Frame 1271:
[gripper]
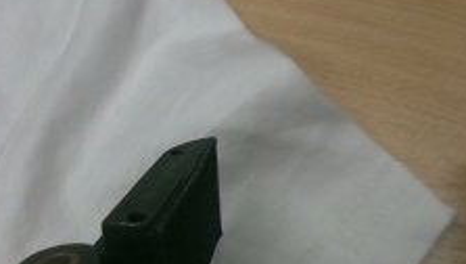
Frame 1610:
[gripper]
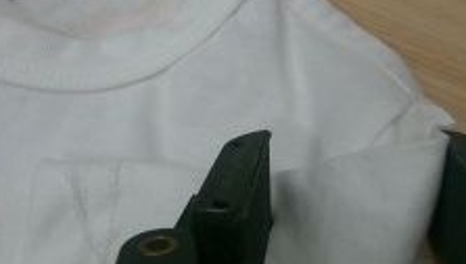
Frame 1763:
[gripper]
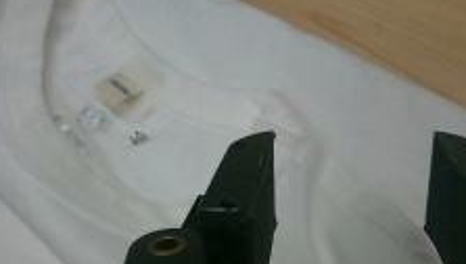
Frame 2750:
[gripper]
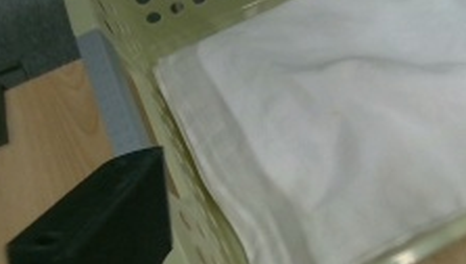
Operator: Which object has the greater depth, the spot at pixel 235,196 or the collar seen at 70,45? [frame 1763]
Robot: collar seen at 70,45
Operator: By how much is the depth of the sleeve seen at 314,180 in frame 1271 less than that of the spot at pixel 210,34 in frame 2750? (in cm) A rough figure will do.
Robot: 19
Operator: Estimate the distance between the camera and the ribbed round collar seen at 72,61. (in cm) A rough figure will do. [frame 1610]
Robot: 13
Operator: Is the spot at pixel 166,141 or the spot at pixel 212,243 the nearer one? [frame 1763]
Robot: spot at pixel 212,243
